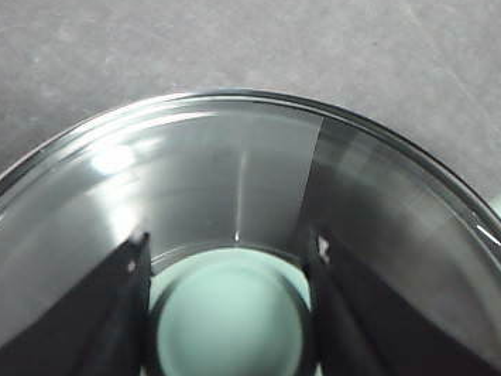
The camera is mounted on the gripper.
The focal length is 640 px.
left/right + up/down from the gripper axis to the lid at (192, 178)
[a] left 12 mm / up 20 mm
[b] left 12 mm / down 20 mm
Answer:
[b] left 12 mm / down 20 mm
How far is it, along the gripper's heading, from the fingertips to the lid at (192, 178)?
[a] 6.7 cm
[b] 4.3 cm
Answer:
[a] 6.7 cm
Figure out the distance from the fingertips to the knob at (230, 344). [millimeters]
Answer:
19 mm
